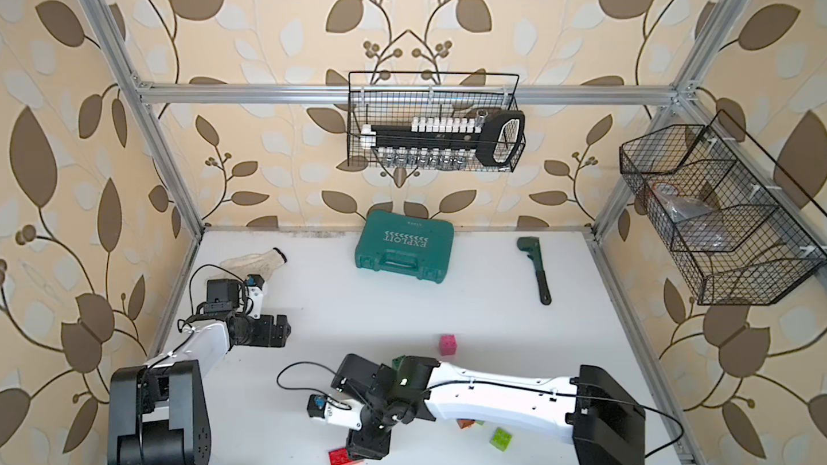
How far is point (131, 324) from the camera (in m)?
0.96
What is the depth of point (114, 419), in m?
0.46
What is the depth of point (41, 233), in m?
0.70
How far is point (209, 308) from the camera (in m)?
0.75
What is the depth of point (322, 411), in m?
0.68
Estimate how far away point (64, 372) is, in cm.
75.3
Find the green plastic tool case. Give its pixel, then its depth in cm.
(409, 244), 112.9 cm
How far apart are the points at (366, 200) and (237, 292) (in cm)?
51.8
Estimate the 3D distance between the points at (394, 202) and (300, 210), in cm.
27.0
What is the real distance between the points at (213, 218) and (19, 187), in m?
0.59
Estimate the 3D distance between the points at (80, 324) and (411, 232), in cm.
78.1
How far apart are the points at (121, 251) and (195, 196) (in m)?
0.32
